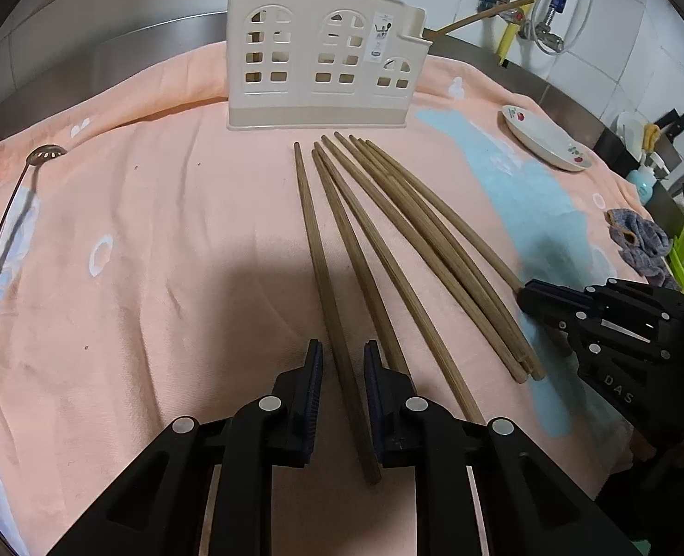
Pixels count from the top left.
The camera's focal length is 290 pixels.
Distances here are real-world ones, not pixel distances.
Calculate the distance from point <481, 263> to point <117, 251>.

0.237 metres

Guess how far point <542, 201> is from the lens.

0.254 metres

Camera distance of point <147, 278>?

0.131 metres

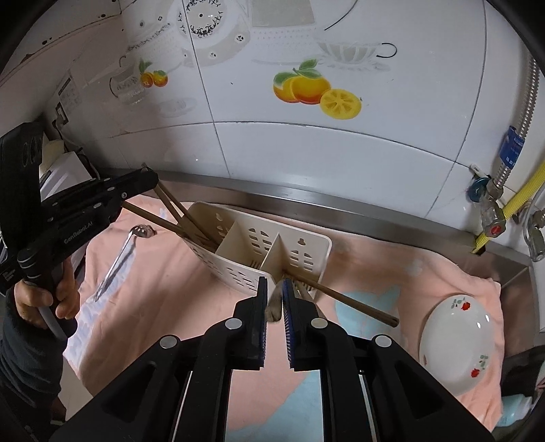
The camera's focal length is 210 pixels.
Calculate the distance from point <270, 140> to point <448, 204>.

0.272 metres

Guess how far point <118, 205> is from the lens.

0.136 metres

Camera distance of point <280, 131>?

0.247 metres

